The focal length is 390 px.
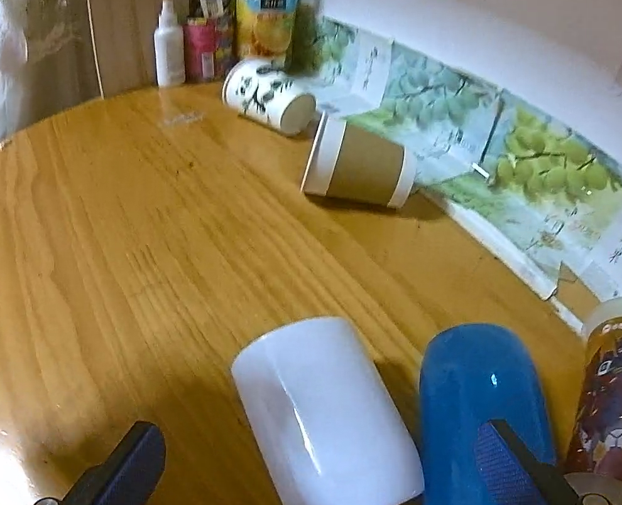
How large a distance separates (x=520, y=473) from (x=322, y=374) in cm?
9.4

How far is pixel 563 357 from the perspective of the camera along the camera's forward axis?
0.233m

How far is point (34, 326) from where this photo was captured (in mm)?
216

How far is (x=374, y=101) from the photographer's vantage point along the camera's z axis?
0.476 m

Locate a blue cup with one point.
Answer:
(480, 423)

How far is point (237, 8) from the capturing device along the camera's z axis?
45.9cm

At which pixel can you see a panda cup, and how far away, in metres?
(266,96), 0.374 metres

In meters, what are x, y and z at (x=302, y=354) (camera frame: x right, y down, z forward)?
(-0.004, 0.043, 0.161)

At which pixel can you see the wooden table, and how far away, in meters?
[115, 260], 0.263 meters

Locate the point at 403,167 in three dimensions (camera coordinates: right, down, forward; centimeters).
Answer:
(7.1, -6.7, 29.0)

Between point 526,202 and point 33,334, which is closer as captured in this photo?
point 33,334

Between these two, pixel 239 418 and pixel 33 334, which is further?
pixel 33 334

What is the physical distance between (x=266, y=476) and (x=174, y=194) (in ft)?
0.796

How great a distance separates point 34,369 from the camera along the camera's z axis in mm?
194

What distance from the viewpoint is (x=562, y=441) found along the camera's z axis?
0.186 meters

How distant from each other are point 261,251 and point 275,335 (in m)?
0.118

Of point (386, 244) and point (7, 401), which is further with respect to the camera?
point (386, 244)

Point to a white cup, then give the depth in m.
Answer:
(326,426), 0.142 m

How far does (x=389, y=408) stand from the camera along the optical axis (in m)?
0.153

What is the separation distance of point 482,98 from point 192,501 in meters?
0.413

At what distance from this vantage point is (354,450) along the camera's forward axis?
136 mm

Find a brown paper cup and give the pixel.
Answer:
(360, 165)
